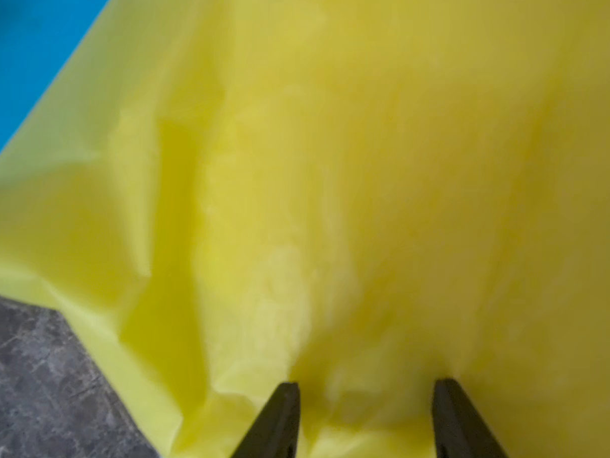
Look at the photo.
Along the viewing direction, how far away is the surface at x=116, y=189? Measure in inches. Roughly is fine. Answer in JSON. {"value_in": 4}
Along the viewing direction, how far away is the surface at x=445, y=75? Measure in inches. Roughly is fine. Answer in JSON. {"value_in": 3}
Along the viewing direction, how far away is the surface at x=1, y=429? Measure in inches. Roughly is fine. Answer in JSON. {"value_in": 7}
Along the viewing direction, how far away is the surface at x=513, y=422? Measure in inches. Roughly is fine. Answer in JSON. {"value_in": 3}
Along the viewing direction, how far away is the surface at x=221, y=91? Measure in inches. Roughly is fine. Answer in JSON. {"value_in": 4}
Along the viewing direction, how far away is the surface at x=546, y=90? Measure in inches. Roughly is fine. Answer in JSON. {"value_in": 3}
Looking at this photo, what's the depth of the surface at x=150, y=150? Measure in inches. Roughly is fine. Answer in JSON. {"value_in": 4}
